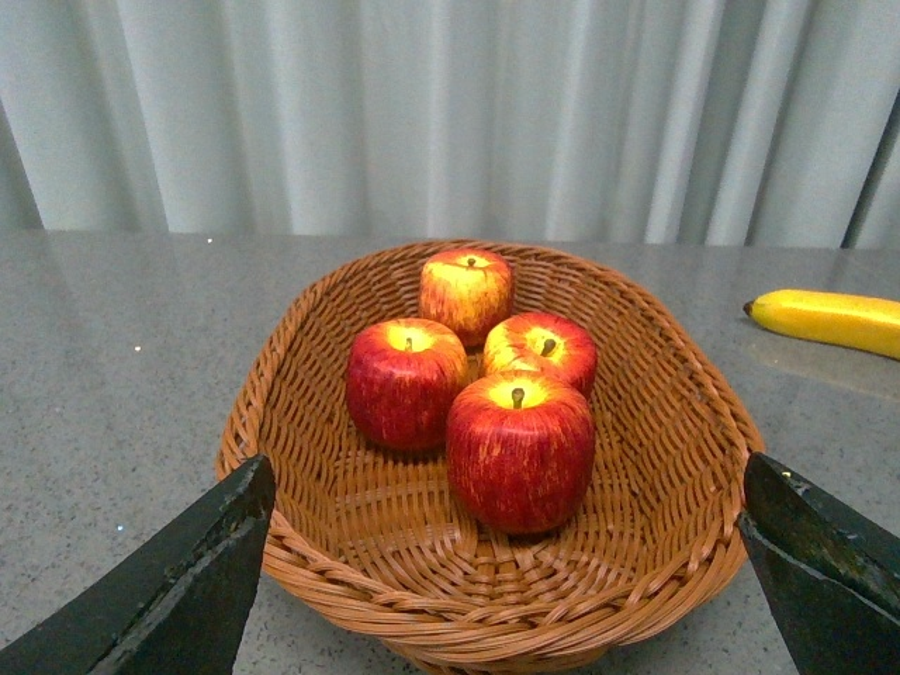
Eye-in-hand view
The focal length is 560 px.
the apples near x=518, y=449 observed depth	9 inches.
